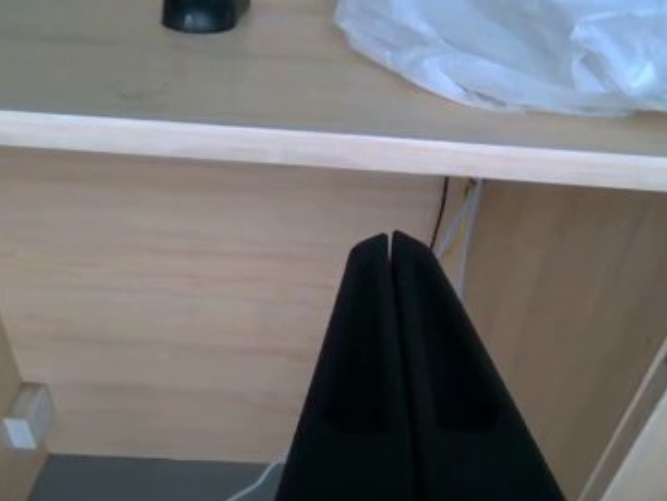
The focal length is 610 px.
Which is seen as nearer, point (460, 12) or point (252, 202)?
point (460, 12)

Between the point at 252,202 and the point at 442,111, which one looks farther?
the point at 252,202

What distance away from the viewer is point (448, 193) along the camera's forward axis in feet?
2.872

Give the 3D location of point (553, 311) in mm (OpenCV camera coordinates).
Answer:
(213, 59, 574)

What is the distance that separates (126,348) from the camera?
1056mm

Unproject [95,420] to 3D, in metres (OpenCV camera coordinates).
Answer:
(-0.461, 0.331, 1.163)

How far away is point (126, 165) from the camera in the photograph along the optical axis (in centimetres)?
85.9

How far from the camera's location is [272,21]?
1.422 feet

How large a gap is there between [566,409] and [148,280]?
67.7 centimetres

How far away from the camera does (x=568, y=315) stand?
1.762 feet

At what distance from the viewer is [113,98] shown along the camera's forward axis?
0.984ft

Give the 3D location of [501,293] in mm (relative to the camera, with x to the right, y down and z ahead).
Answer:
(210, 53, 743)

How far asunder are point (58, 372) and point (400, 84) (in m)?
0.970

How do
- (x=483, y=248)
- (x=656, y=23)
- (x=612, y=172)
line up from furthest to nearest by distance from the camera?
(x=483, y=248) > (x=612, y=172) > (x=656, y=23)

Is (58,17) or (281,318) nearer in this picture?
(58,17)

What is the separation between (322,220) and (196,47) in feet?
1.778

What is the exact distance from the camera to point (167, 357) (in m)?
1.067

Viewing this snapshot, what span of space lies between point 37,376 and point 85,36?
0.888 meters

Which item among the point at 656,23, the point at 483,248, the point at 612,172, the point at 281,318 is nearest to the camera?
the point at 656,23

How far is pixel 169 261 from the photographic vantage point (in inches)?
37.44

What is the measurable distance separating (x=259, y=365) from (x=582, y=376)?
680 mm

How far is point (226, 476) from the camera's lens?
1.178 metres

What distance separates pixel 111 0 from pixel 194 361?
2.405 ft
